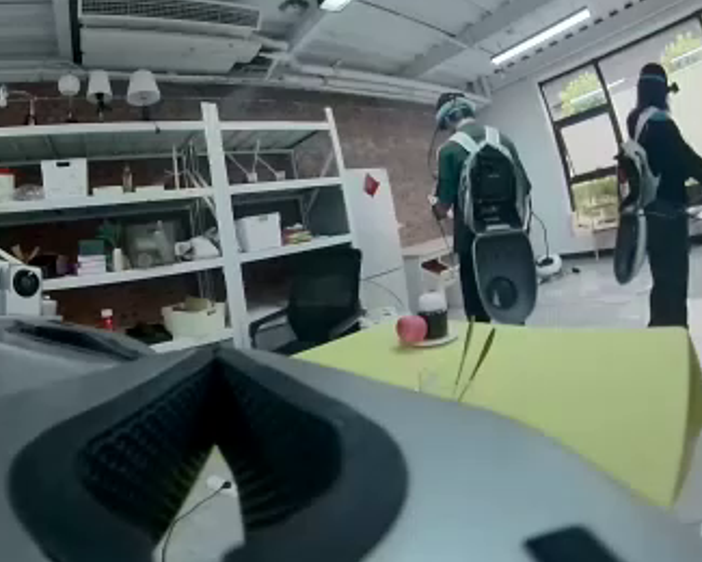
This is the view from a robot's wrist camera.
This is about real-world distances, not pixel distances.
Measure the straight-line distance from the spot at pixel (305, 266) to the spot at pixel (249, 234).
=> 423 mm
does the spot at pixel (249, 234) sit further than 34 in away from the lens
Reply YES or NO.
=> YES
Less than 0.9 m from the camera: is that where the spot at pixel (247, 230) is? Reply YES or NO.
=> NO
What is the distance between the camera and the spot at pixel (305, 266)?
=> 2087 mm
